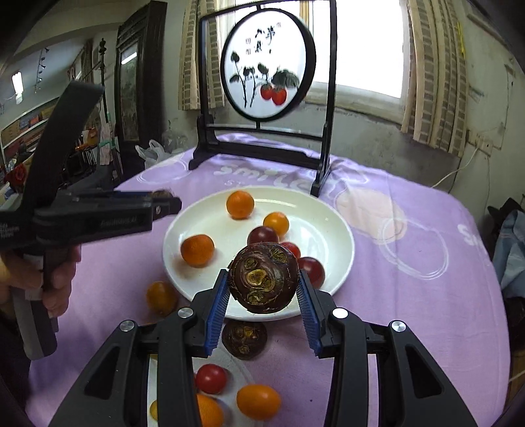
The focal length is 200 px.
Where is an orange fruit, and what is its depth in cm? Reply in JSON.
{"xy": [239, 203], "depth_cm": 31.1}
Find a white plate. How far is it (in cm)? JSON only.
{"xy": [320, 232], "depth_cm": 29.9}
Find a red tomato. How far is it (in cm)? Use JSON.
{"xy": [212, 378], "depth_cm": 13.1}
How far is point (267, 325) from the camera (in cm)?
19.6
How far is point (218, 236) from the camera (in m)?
0.30
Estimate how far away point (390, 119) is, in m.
0.74
